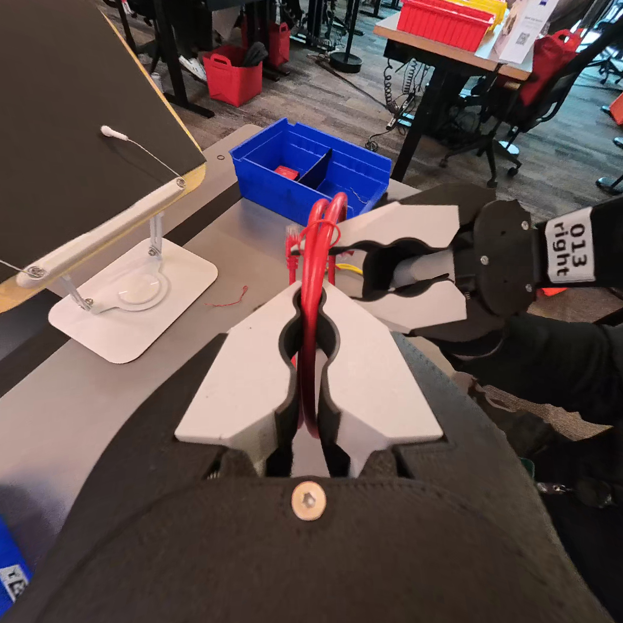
Q1. what is distance of pixel 362,226 to the camera
A1. 5.7 inches

Q2. what is distance of pixel 475,128 to the camera
A2. 99.6 inches

Q3. what is distance of pixel 542,351 to the camera
A3. 12.1 inches

Q4. what is distance of pixel 63,25 to the camera
A4. 11.9 inches

